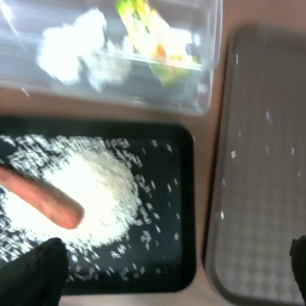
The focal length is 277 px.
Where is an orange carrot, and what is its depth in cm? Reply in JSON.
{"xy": [34, 197], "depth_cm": 30.2}
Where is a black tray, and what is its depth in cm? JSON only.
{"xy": [172, 170], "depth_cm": 35.7}
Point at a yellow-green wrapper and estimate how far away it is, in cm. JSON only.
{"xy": [146, 25], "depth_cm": 36.7}
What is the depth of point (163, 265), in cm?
32.0
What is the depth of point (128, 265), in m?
0.32
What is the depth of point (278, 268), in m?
0.34
